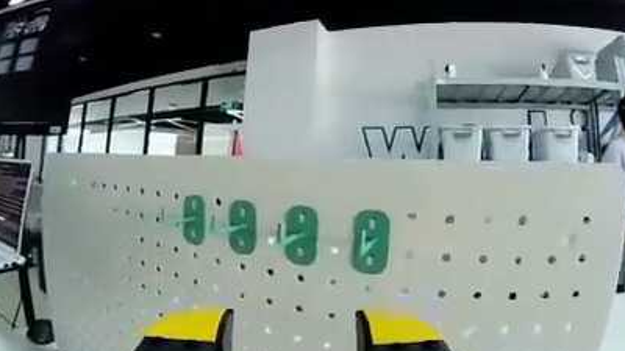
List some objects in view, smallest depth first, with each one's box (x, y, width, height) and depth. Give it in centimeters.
- white storage bin: [531, 126, 50, 38]; 162.0 cm
- white storage bin: [484, 126, 47, 36]; 175.4 cm
- metal shelving rack: [430, 78, 192, 83]; 180.8 cm
- white storage bin: [439, 126, 44, 36]; 188.7 cm

